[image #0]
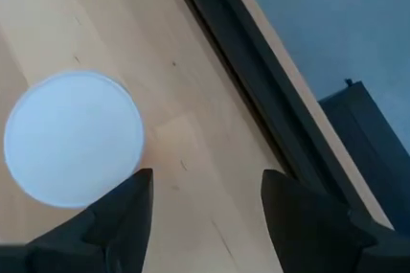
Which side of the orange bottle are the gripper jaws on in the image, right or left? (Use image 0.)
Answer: Right
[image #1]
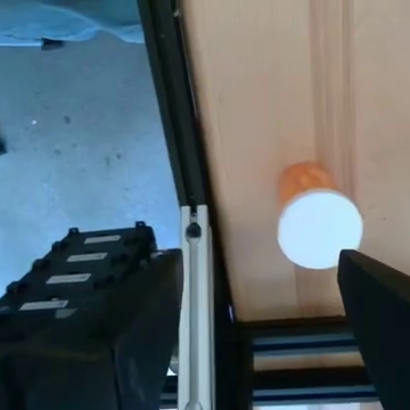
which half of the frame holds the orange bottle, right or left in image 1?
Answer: Right
